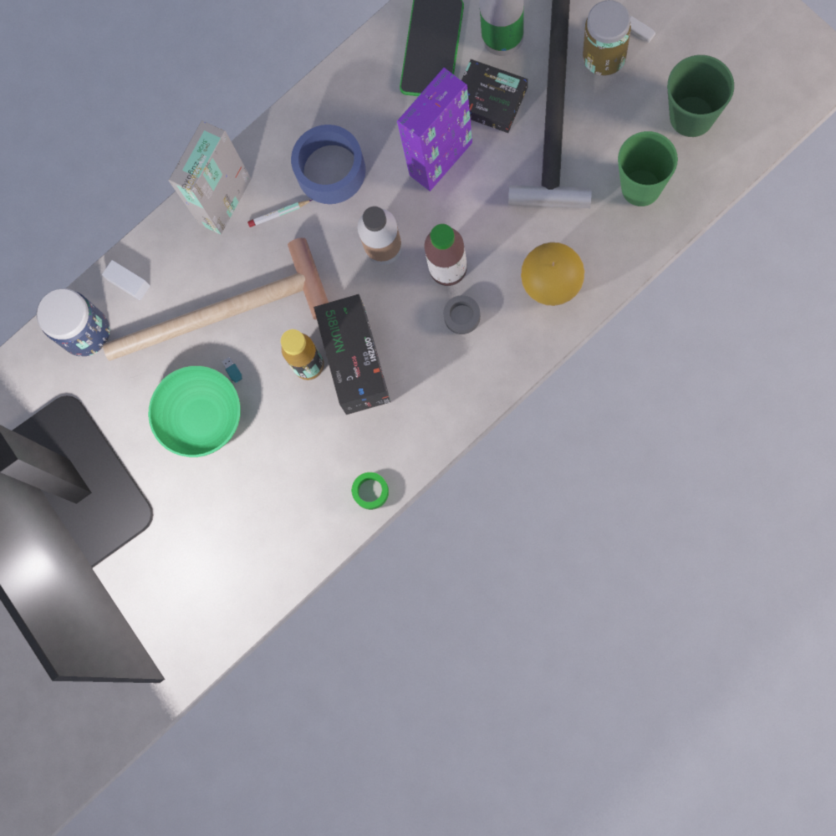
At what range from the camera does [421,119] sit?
1700 mm

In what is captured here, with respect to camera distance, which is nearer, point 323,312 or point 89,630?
point 89,630

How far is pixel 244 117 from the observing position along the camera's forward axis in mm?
2855

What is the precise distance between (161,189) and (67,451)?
3.708 ft

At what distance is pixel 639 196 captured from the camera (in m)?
1.800

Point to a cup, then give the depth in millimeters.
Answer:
(645, 166), 1845 millimeters

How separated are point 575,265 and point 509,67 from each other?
1.075ft

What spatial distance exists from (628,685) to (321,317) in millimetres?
1138

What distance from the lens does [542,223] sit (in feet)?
6.090

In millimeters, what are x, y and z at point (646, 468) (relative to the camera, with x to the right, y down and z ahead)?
(441, 98, 2649)

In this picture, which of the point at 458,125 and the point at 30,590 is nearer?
the point at 30,590

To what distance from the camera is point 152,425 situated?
5.914ft

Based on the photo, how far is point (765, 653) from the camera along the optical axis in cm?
256.4

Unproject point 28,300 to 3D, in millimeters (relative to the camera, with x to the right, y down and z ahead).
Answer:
(-798, -241, 2813)

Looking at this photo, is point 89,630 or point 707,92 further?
point 707,92

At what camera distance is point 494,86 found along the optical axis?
186.9 centimetres

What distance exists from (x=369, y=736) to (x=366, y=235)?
117.0cm

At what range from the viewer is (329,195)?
6.073ft
